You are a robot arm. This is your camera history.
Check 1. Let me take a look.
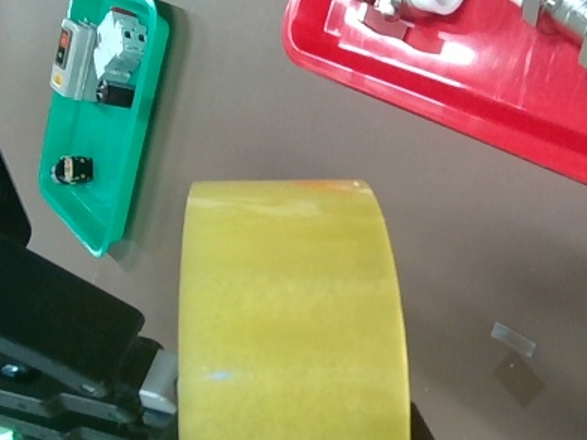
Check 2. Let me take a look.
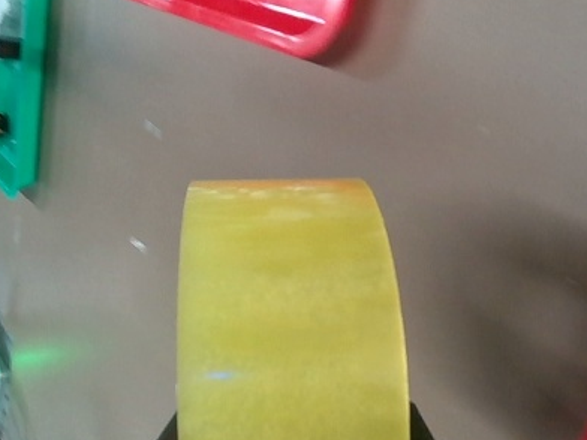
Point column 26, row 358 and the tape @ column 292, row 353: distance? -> 0.942 meters
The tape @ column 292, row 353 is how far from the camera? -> 0.128 meters
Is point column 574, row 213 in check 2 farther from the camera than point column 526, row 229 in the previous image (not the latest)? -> No
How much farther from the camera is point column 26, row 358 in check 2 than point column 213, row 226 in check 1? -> 0.802 meters
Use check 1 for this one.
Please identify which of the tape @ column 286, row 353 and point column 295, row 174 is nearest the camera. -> The tape @ column 286, row 353
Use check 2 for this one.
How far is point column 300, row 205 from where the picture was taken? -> 0.154 meters
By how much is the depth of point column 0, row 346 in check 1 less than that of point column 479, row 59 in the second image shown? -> 0.094 meters
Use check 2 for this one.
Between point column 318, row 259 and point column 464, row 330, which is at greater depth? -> Point column 464, row 330
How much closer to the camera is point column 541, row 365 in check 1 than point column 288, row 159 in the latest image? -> 0.088 meters
